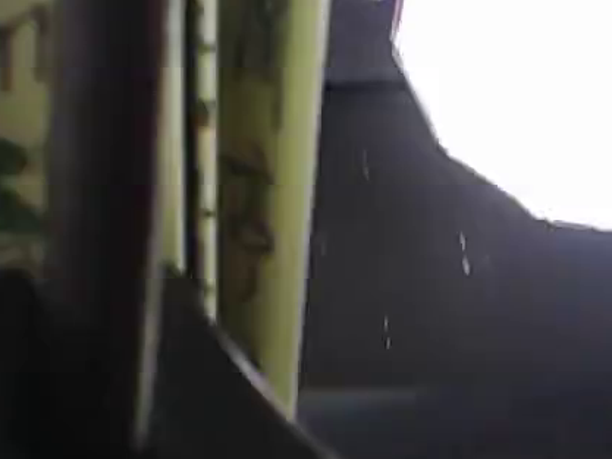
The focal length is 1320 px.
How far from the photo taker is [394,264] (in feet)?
14.435

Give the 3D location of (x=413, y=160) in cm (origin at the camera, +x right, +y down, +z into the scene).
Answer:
(33.0, -21.9, 429.3)

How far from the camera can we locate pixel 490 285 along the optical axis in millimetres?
4462

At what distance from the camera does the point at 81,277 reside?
0.100m

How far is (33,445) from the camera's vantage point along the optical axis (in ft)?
0.297

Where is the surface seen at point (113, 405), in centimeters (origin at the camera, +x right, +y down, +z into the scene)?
(-1.3, 1.2, 9.4)

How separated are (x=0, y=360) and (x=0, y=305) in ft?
0.035

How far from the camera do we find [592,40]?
3.208 metres

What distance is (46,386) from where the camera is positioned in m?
0.099

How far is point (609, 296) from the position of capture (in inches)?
176.80

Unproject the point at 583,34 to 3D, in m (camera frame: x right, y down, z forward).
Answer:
(0.629, -0.456, 3.205)

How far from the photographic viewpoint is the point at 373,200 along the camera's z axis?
4.326 metres

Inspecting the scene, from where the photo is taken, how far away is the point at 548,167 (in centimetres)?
329.1
